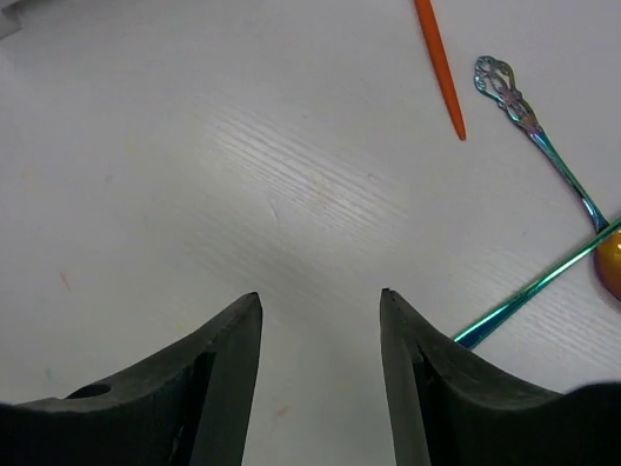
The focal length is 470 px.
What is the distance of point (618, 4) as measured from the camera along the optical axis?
0.785ft

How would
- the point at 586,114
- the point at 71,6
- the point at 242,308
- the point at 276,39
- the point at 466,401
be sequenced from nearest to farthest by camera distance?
1. the point at 466,401
2. the point at 242,308
3. the point at 586,114
4. the point at 276,39
5. the point at 71,6

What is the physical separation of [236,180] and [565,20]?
20.0cm

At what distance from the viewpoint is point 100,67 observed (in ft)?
0.964

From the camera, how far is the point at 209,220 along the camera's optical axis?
0.268 m

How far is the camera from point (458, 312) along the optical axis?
0.775 ft

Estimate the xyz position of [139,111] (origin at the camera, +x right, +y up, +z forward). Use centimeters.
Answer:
(-10.2, 7.3, 28.5)

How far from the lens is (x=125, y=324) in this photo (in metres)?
0.271

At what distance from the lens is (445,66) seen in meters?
0.250

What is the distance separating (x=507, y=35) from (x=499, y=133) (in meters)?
0.055

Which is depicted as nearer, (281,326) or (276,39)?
(281,326)

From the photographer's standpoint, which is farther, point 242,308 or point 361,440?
point 361,440

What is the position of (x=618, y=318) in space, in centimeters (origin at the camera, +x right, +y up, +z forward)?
(15.3, -4.2, 22.1)

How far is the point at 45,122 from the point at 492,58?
0.882 feet

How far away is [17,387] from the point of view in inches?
10.98

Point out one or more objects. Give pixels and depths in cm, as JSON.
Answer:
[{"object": "teal fork", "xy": [516, 299], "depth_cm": 23.0}]

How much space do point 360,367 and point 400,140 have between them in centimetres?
12.4

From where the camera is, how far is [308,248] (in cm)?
25.5
